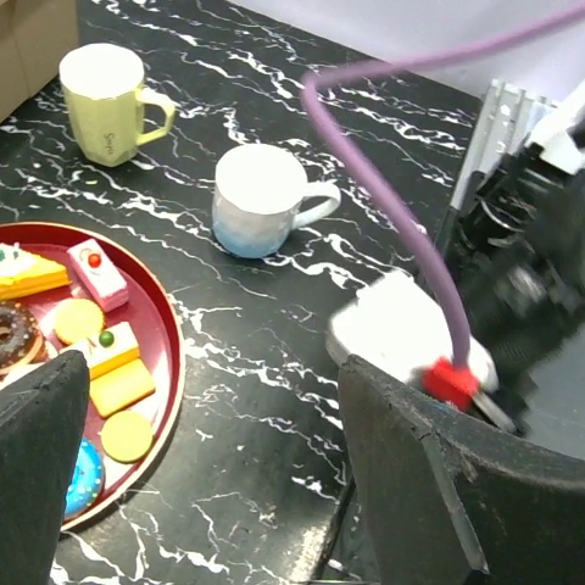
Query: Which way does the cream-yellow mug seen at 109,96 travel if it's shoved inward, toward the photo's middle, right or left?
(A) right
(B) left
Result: (A) right
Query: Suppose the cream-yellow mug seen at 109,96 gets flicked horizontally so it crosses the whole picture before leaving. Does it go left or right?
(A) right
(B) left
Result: (A) right
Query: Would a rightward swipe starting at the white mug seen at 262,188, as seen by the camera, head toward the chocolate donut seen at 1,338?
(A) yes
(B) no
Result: (B) no
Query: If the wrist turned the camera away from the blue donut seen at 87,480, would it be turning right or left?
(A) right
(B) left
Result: (A) right
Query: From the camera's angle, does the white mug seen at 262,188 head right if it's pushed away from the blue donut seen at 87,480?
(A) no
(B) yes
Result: (B) yes
